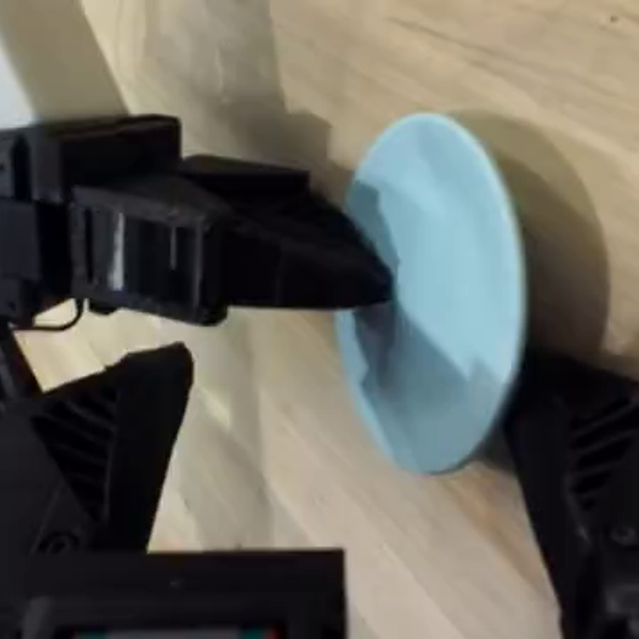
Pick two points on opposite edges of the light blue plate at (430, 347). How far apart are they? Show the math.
Real size ≈ 10.8 cm
Edges: (432, 114), (432, 471)
Size in the image = 471 - 114 = 357 px
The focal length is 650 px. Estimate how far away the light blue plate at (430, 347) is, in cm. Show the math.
Depth = focal length · real size / size in the image = 650 · 10.8 / 357 = 19.7 cm
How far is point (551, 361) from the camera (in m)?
0.180
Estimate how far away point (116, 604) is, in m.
0.102
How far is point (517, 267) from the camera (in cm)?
16.0
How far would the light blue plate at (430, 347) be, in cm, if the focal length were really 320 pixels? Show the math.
Depth = focal length · real size / size in the image = 320 · 10.8 / 357 = 9.7 cm
